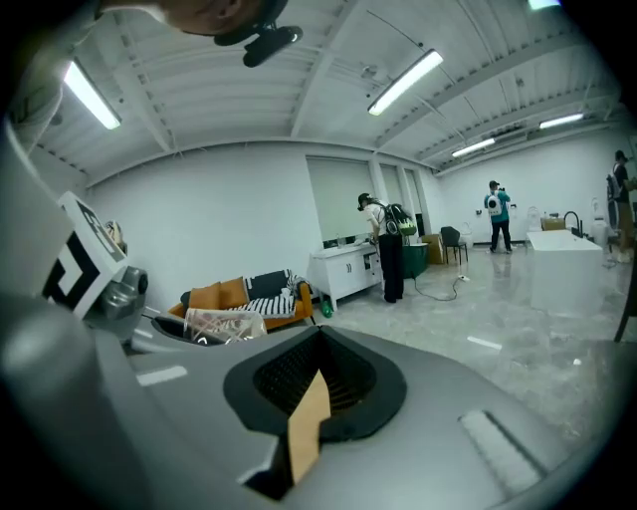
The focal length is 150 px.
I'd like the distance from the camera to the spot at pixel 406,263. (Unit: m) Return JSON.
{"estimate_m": 2.43}
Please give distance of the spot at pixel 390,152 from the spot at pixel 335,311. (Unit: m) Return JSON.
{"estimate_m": 3.45}
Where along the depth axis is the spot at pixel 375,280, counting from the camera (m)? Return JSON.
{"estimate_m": 2.19}
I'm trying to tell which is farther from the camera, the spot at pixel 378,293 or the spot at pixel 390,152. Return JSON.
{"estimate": "spot at pixel 390,152"}
